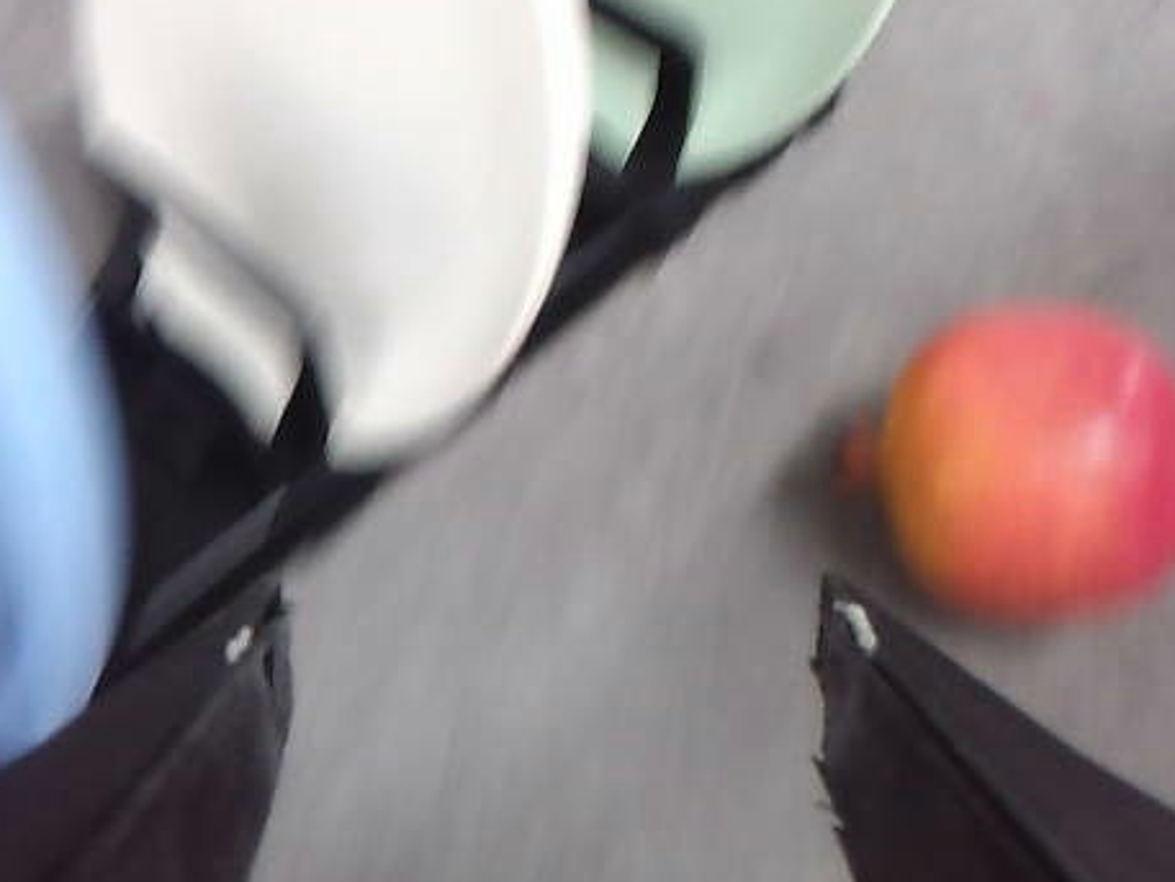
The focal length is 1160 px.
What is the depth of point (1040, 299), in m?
0.40
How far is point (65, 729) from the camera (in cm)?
9.4
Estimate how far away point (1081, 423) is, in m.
0.29
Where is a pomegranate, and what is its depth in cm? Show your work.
Location: (1032, 466)
Opposite edges: (906, 560), (1170, 369)
Size in pixels = √((1170 - 906)² + (560 - 369)²) = 326 px
Actual size ≈ 8.4 cm
Distance from the camera = focal length · actual size / size in pixels = 1160 · 8.4 / 326 = 29.9 cm
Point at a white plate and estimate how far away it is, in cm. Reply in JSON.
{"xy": [335, 34], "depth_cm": 34.0}
